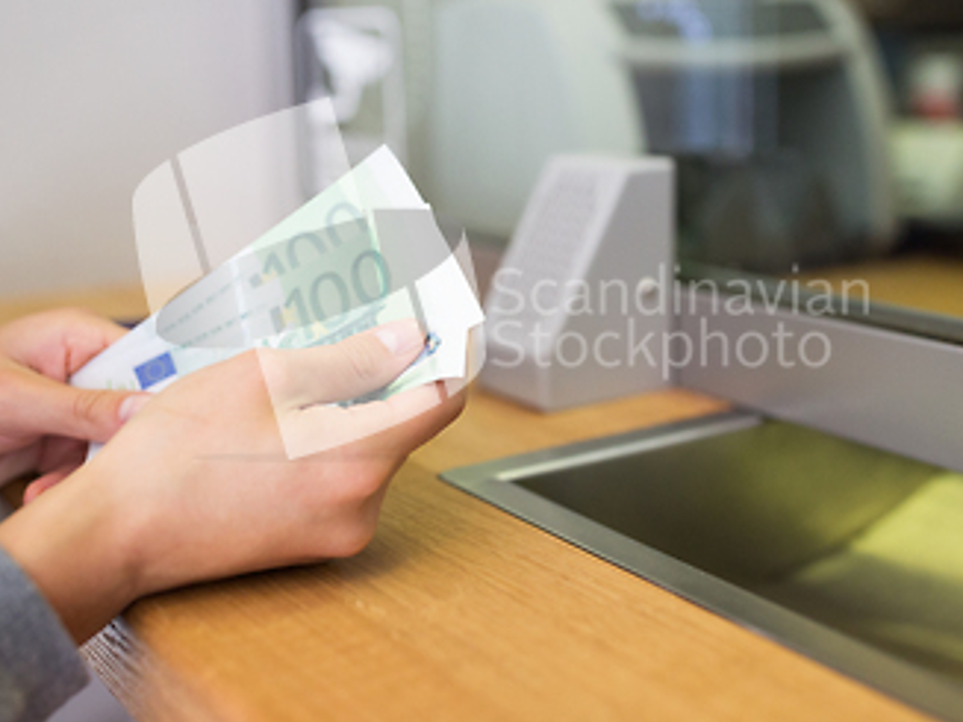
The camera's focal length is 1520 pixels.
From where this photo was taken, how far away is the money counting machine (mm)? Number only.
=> 1022
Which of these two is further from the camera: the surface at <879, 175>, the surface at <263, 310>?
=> surface at <879, 175>
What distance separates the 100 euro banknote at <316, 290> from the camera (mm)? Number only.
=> 500
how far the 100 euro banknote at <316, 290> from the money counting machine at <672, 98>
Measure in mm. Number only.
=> 566
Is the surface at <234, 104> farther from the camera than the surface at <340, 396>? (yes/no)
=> yes
